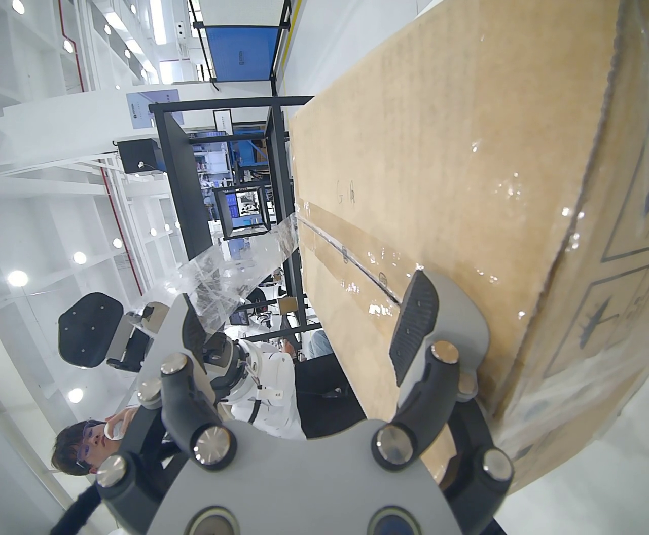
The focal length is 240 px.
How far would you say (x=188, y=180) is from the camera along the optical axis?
2.893 feet

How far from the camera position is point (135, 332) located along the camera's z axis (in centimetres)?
23.6

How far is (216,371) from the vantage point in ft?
0.839

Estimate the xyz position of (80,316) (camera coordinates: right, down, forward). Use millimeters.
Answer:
(-193, 38, 197)

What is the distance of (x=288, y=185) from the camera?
87.8cm

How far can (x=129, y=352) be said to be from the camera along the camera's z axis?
227 millimetres

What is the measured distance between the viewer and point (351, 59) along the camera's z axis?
5.182ft

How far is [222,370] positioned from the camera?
0.260 meters

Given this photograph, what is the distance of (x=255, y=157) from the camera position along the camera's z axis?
13.012 feet

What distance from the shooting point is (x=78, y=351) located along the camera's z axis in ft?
0.621
